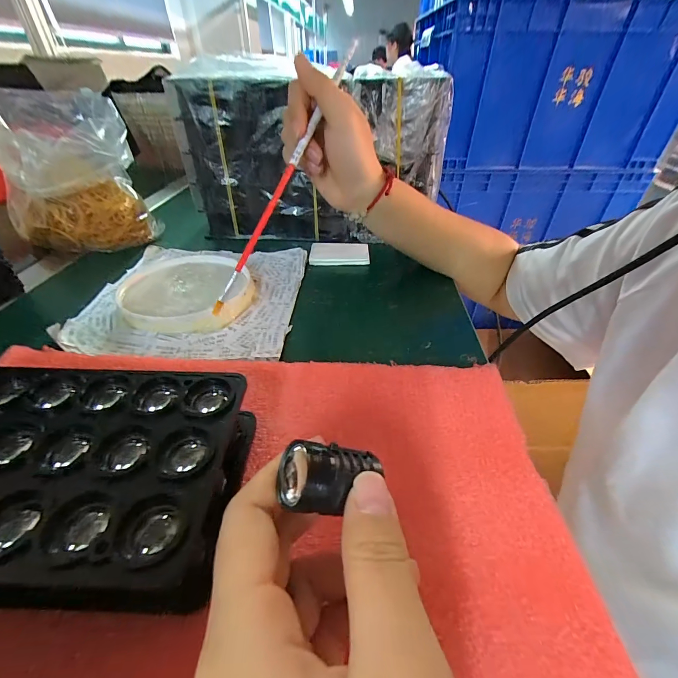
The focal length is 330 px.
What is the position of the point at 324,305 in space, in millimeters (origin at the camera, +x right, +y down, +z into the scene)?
(-14, -33, 330)

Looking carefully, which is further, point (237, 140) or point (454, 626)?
point (237, 140)

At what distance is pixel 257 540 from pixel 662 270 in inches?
10.96

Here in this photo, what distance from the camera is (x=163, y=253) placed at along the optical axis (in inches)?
15.97

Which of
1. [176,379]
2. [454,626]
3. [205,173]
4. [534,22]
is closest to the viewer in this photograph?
[454,626]

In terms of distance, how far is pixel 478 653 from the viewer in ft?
0.42

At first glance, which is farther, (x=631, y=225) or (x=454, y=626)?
(x=631, y=225)

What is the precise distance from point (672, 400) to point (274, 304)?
0.30 meters

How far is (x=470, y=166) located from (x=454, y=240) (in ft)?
1.71

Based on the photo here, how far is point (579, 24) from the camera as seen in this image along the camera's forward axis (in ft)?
1.97

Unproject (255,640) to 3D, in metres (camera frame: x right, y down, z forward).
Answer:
(-0.020, 0.072, 0.080)

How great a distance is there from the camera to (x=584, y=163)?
744 mm

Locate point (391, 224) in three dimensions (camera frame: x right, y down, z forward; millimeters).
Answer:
(51, -112, 327)

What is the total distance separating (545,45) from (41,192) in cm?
84.3

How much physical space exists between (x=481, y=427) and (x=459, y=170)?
71.8cm

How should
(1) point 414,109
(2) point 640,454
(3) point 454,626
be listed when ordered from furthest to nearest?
(1) point 414,109 > (2) point 640,454 > (3) point 454,626

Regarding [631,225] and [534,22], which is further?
[534,22]

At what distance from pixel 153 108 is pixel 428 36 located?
0.65 metres

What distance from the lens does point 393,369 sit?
242 millimetres

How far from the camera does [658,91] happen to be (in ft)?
2.16

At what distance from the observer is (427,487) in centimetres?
17.5

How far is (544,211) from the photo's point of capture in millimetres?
813

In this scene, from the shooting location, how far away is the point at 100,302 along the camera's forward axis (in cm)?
32.8
